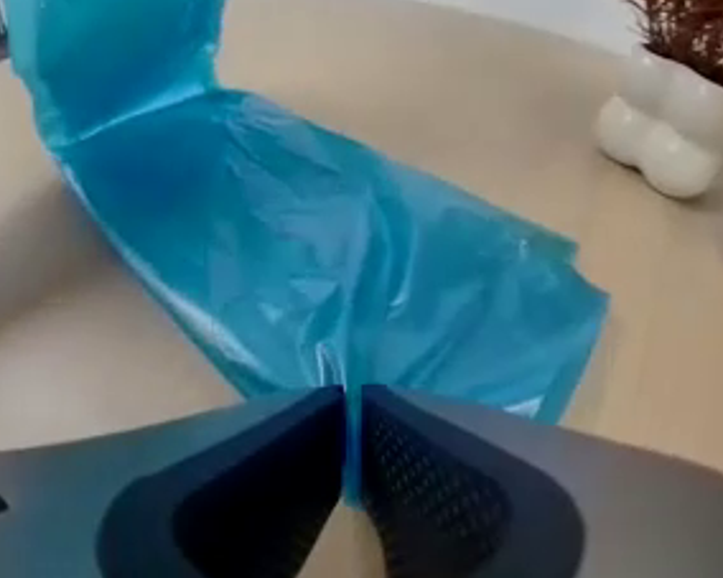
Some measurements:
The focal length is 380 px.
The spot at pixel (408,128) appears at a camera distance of 26 centimeters.
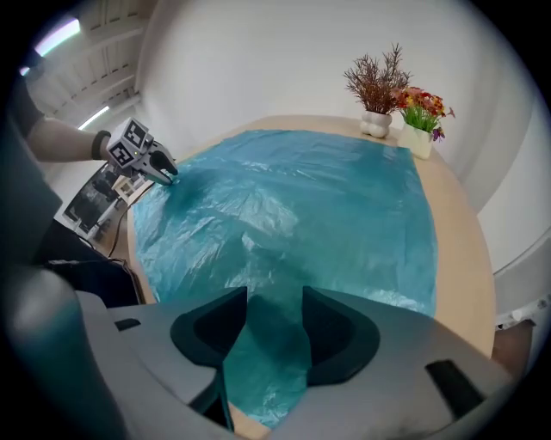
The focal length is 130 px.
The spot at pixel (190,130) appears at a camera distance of 152 centimeters.
